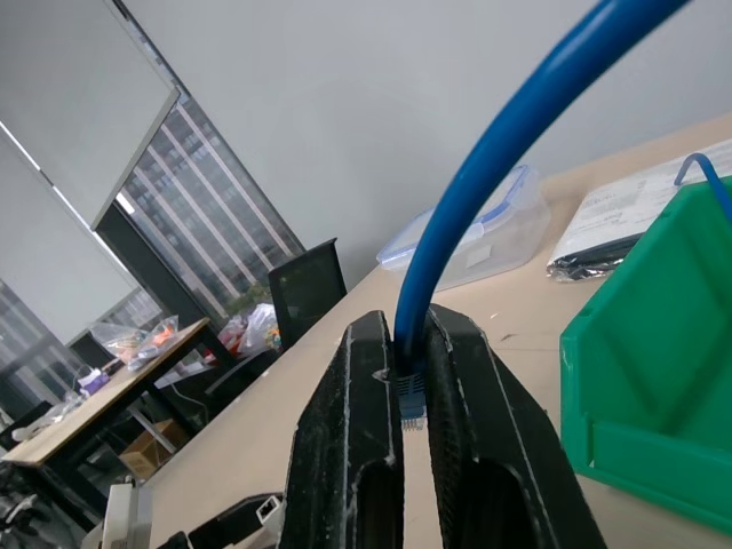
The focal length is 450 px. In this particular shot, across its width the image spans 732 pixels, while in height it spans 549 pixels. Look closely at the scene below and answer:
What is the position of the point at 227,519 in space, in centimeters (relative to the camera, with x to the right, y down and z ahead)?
(-9.0, 16.8, 30.5)

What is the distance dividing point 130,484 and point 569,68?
304 millimetres

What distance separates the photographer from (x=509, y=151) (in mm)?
60

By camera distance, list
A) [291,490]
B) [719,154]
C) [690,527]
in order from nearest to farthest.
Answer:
[291,490] → [690,527] → [719,154]

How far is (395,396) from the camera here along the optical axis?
0.066 meters

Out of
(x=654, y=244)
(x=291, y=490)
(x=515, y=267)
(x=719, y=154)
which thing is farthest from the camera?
(x=515, y=267)

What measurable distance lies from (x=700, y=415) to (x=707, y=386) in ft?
0.067

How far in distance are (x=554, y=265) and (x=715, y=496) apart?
0.265 meters

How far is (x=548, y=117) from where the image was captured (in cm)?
5.8

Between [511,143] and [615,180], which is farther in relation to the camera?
[615,180]

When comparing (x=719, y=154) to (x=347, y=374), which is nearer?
(x=347, y=374)

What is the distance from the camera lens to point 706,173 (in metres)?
0.258

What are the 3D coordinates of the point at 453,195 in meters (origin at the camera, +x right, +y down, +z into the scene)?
(0.014, -0.012, 0.065)

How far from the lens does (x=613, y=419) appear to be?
0.198 meters

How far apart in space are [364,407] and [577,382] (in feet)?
0.546

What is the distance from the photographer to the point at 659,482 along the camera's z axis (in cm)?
16.3

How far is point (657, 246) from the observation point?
0.757ft

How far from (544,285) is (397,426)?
0.397 metres

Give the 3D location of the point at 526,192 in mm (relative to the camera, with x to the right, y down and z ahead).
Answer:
(175, -86, 469)

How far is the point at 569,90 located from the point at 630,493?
0.180 metres

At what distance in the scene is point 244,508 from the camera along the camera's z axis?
30.6 cm

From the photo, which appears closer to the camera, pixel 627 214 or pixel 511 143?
pixel 511 143

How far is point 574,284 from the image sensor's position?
39.1cm
